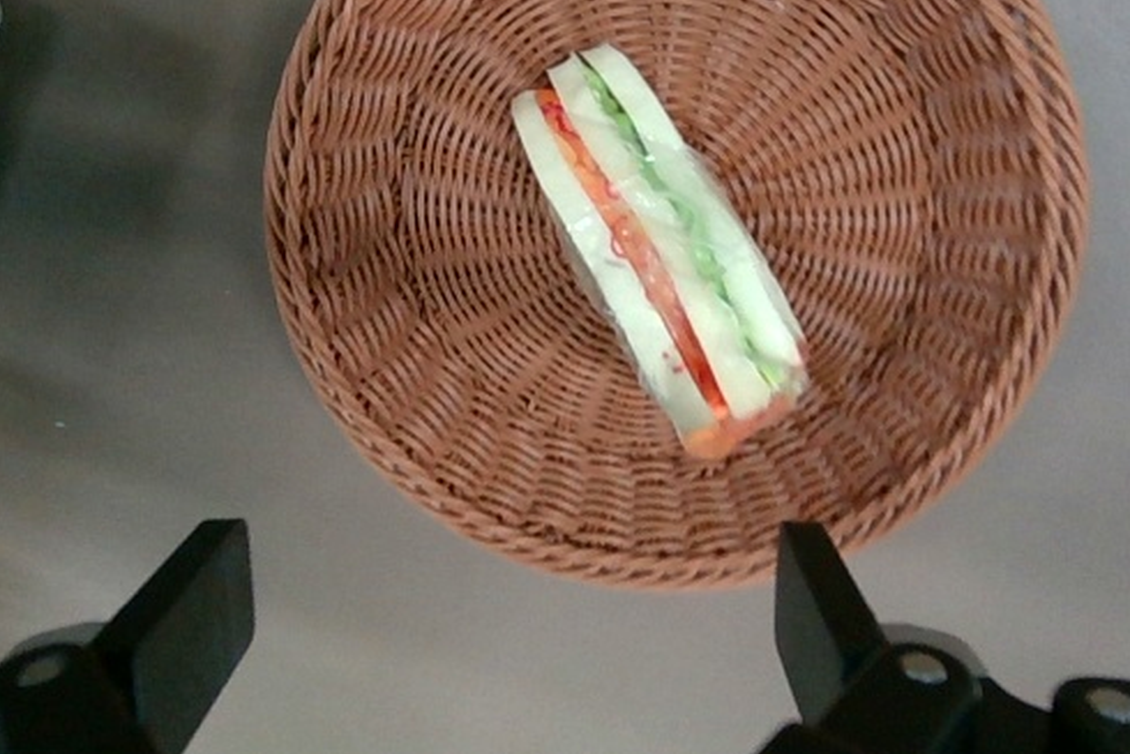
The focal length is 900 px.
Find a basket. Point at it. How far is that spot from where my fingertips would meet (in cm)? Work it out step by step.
Where the fingertips would meet: pixel (521, 533), depth ~ 16.3 cm
Basket: pixel (928, 26), depth ~ 31.6 cm
Ahead = object depth - fingertip depth = 31.6 - 16.3 = 15.3 cm
Right of the fingertips ~ 13.3 cm
Down from the fingertips ~ -13.1 cm
Distance = sqrt(ahead**2 + right**2 + down**2) = sqrt(15.3**2 + 13.3**2 + (-13.1)**2) = 24.1 cm
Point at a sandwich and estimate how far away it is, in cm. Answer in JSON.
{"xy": [653, 247], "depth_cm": 28.3}
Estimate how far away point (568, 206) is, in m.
0.302
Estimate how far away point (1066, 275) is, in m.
0.311
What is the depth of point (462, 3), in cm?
34.3
